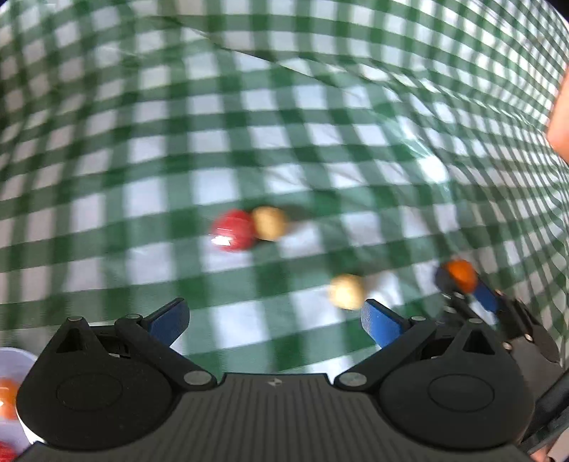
> Would it be a mistake to describe the small tan fruit seen at (346, 292) as being to the right of the red fruit seen at (234, 228) in this photo?
No
> On a mirror-reversed display of this view, which side of the red fruit seen at (234, 228) would the small tan fruit seen at (346, 292) show up on, left or right?
Left
